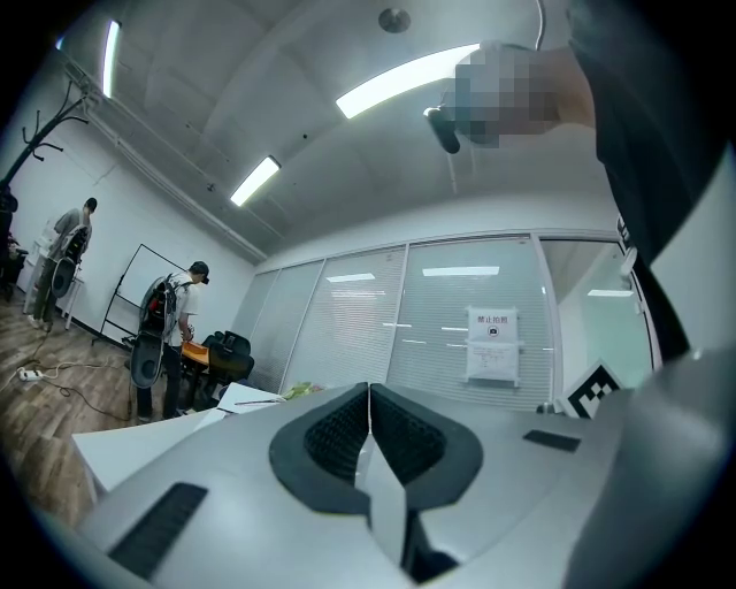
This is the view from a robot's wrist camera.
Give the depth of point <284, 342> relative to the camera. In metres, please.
It's about 2.1m away.
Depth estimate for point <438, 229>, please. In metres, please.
I'd say 1.7m.
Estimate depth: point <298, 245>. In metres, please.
Around 3.1m.
